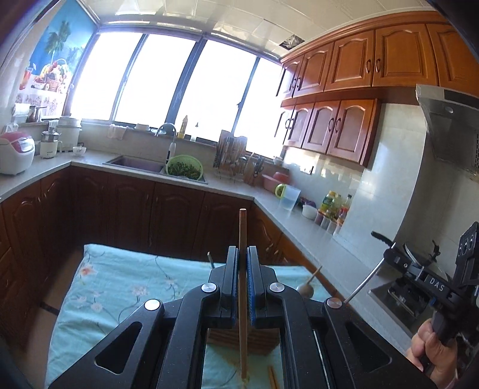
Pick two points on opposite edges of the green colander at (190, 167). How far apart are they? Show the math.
Physical size ≈ 29.8 cm
Opposite edges: (167, 162), (203, 170)
Apparent size = √((203 − 167)² + (170 − 162)²) = 37 px
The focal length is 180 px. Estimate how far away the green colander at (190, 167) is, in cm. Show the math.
Depth = focal length × physical size ÷ apparent size = 180 × 29.8 ÷ 37 = 145.0 cm
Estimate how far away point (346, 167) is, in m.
1.235
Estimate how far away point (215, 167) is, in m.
1.577
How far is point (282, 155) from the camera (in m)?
2.086
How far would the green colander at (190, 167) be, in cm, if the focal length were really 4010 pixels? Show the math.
Depth = focal length × physical size ÷ apparent size = 4010 × 29.8 ÷ 37 = 3229.7 cm
